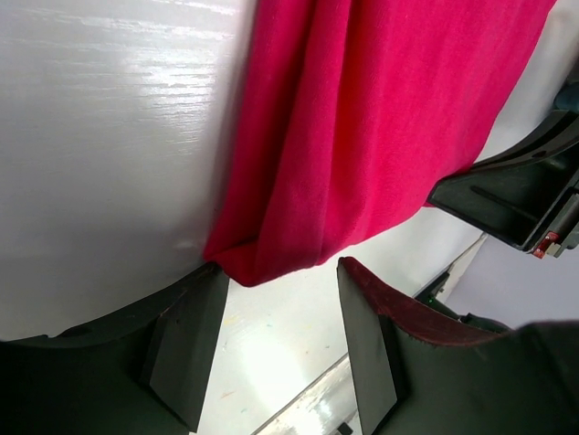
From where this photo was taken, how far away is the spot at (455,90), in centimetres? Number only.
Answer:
15.7
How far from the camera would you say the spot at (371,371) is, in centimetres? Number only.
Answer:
9.0
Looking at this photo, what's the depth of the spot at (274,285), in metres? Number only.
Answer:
0.194
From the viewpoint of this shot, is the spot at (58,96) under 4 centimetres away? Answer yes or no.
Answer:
No.
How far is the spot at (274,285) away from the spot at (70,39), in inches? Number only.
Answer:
5.8
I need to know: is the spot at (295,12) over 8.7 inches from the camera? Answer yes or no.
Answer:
No.
